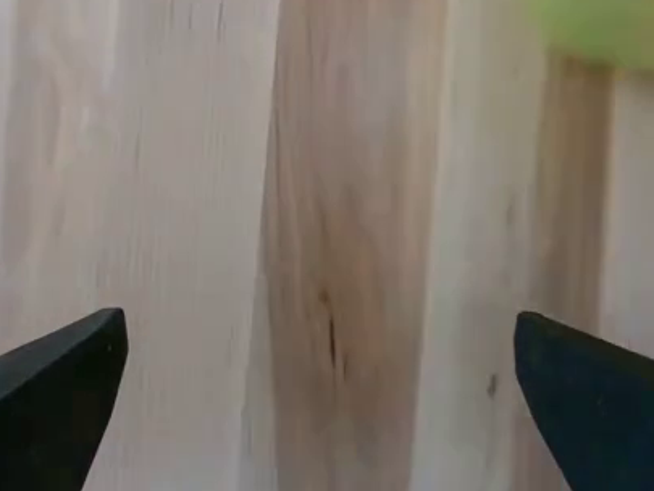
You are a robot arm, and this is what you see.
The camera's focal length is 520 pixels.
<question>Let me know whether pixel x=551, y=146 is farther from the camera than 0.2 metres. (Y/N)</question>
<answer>N</answer>
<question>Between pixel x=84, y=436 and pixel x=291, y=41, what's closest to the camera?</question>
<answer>Pixel x=84, y=436, by the look of it.</answer>
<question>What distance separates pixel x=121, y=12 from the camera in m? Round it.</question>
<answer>It's about 0.14 metres away.</answer>
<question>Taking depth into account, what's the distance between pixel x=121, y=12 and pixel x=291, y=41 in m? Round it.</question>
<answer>My estimate is 0.05 metres.</answer>
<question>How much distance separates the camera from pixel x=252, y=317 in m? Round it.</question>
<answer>Looks like 0.14 metres.</answer>
